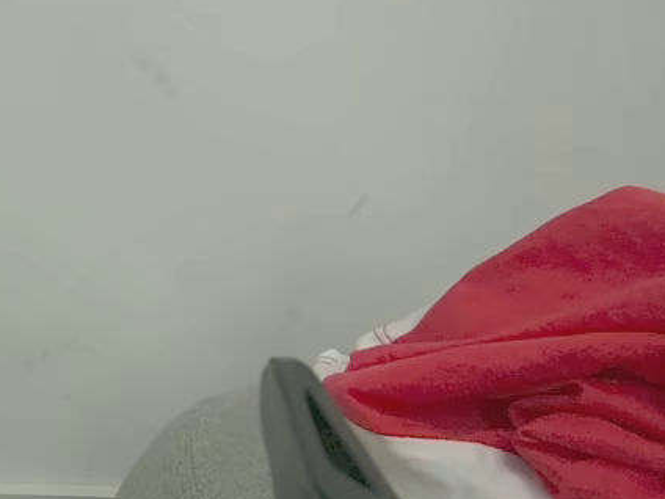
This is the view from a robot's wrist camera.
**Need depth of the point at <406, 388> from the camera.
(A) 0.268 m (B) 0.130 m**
A

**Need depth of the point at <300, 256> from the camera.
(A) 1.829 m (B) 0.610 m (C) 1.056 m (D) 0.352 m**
B

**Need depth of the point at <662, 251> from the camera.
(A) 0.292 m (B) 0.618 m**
A

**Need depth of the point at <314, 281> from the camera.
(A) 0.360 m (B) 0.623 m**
B

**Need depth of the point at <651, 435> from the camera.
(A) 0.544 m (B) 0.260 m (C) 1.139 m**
B

